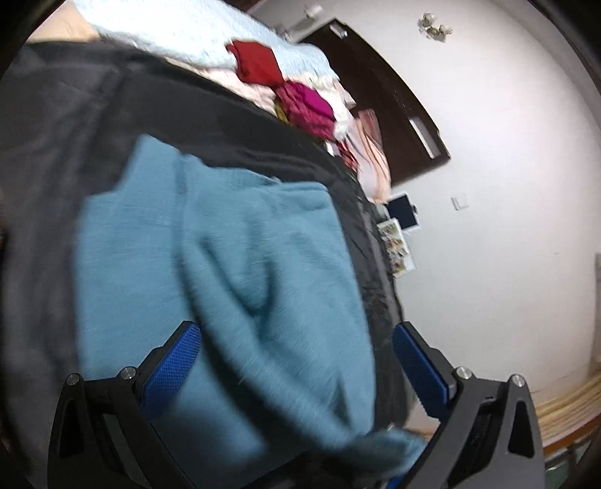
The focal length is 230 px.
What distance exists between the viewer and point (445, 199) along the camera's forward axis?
1.167 m

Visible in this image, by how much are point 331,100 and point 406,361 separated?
1.429 m

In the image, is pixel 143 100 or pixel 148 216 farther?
pixel 143 100

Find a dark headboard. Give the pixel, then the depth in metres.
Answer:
(398,109), 1.196 metres

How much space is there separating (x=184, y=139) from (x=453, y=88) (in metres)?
1.729

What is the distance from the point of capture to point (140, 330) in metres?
0.112

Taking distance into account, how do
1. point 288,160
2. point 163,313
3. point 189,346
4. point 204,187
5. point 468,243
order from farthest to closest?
1. point 468,243
2. point 288,160
3. point 204,187
4. point 163,313
5. point 189,346

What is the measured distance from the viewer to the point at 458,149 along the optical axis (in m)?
1.053

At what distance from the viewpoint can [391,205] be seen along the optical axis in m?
1.221

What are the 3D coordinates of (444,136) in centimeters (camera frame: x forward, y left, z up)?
(108.9, -94.8, 76.0)

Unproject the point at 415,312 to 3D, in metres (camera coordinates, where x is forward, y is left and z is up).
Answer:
(1.355, -0.796, -0.370)

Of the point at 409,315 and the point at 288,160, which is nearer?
the point at 288,160

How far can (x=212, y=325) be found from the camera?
5.49 inches

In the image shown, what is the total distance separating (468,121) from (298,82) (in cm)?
110.7

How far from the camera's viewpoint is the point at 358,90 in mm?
1325

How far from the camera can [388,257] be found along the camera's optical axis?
0.587 metres

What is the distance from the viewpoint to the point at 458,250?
1154 mm

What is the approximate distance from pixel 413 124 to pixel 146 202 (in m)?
1.567
